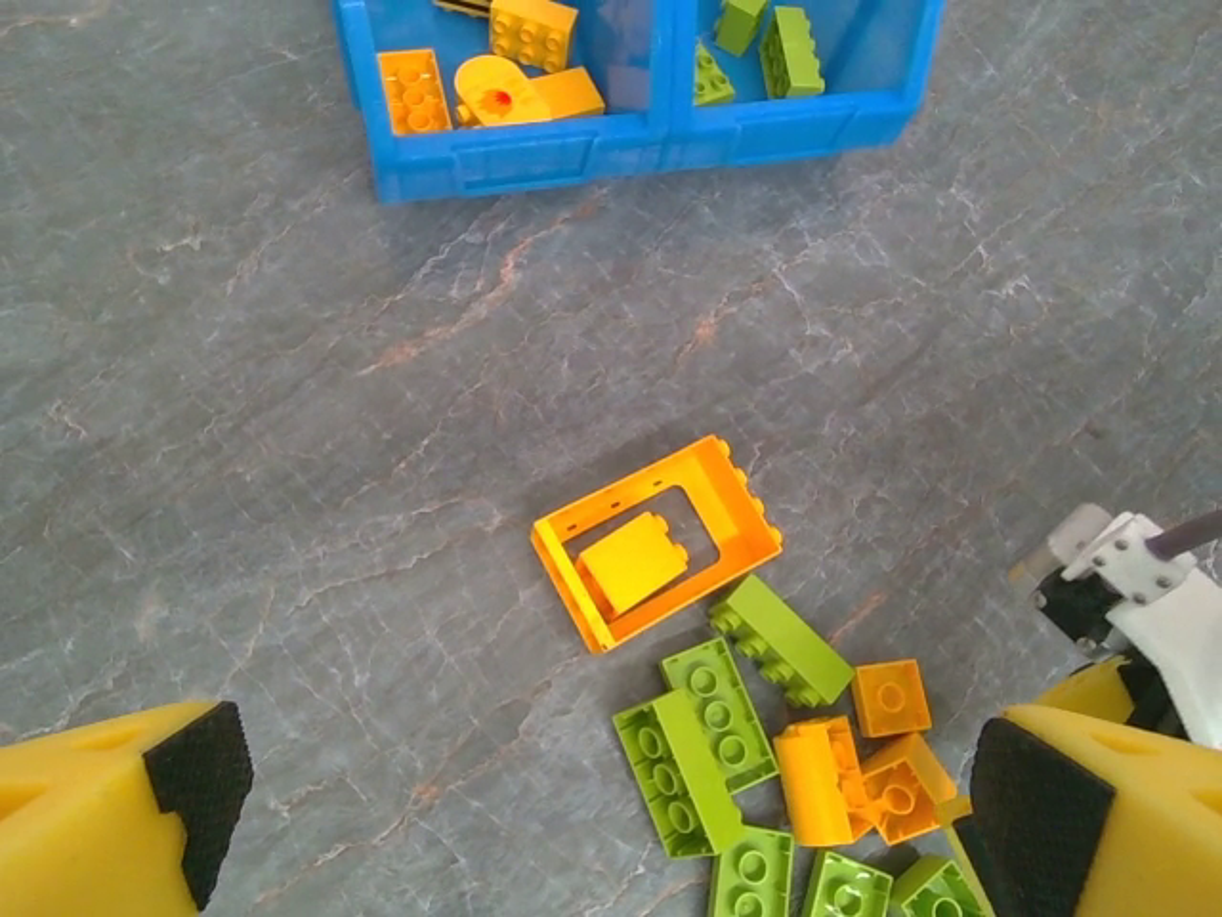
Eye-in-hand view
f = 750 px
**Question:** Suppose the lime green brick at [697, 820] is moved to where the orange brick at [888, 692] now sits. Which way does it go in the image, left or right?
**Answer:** right

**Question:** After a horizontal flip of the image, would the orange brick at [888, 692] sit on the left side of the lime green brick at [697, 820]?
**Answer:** yes

